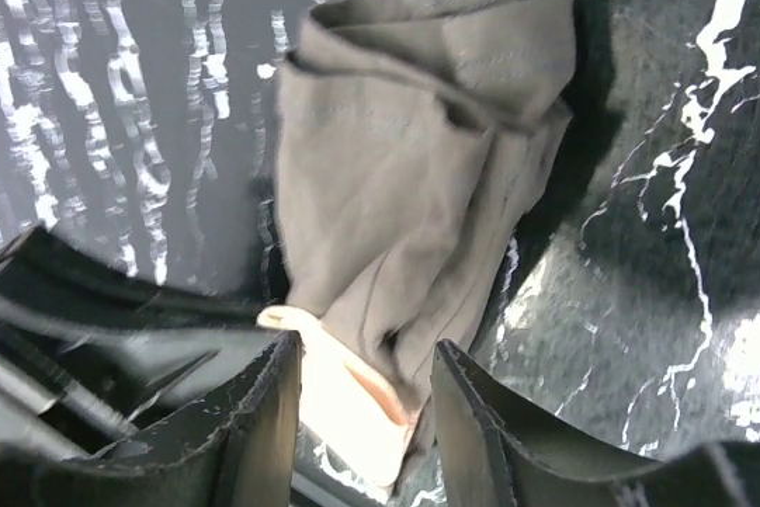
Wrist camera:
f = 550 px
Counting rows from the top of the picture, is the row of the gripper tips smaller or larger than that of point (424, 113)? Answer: The row number is larger for the gripper tips.
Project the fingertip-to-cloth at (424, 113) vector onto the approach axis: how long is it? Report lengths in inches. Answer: Estimated 2.2 inches.
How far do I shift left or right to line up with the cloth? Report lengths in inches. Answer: Looks like 0.7 inches to the right.
